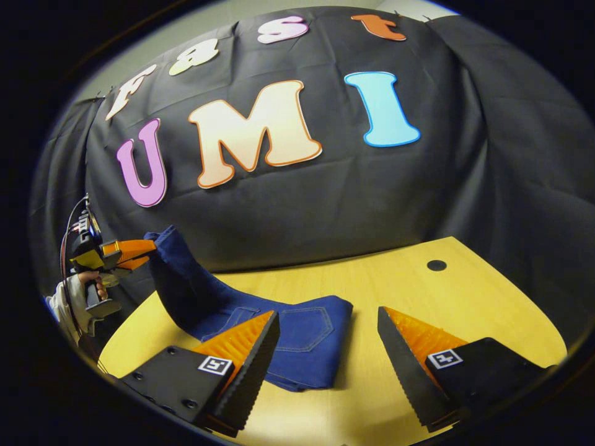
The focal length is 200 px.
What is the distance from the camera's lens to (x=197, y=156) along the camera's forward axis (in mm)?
528

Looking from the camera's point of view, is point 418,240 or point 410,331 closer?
point 410,331

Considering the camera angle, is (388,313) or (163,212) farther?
(163,212)

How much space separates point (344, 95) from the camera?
1.479 ft

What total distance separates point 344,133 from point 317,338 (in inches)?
21.40

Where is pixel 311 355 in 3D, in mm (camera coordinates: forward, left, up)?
(235, -12, -224)

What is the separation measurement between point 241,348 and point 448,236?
0.718 metres

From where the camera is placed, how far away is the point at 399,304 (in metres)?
0.352

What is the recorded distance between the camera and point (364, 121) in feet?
1.524

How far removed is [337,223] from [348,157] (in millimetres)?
217

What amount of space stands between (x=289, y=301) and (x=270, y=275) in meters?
0.167

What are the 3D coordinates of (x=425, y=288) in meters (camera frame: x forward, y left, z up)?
(0.365, -0.291, -0.175)

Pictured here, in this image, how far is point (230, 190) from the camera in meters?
0.559

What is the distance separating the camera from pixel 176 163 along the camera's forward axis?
1.757ft

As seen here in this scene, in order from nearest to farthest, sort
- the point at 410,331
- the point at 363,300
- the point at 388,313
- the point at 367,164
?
the point at 410,331, the point at 388,313, the point at 363,300, the point at 367,164

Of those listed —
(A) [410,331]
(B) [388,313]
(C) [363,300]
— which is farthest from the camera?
(C) [363,300]

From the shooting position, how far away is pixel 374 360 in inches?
9.41

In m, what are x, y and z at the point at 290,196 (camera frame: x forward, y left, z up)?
(0.552, 0.019, 0.083)

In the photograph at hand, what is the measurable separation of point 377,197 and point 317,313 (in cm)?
38.9

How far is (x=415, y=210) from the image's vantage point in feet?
1.726

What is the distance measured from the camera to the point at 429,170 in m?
0.478

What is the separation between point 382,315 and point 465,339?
0.269m

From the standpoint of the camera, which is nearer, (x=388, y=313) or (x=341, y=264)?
(x=388, y=313)
